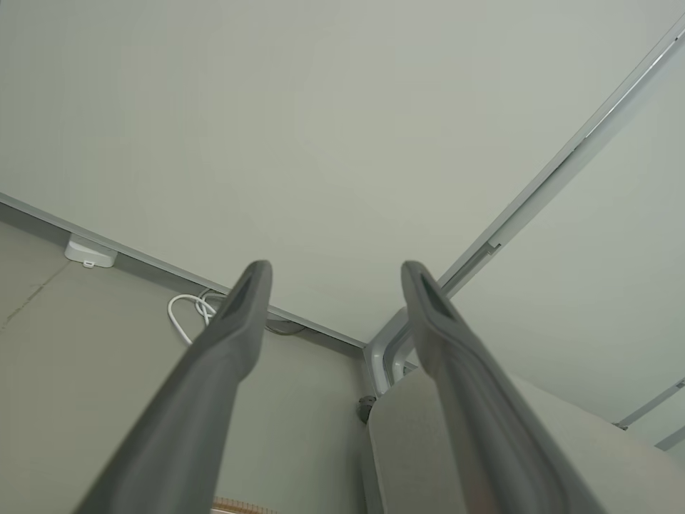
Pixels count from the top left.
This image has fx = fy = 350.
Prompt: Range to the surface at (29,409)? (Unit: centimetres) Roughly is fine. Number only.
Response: 49

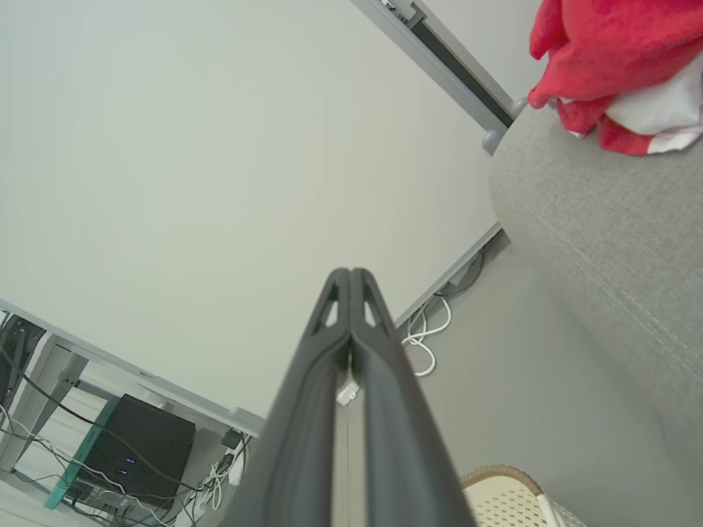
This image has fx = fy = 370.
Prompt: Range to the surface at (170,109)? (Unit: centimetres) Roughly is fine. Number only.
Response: 65

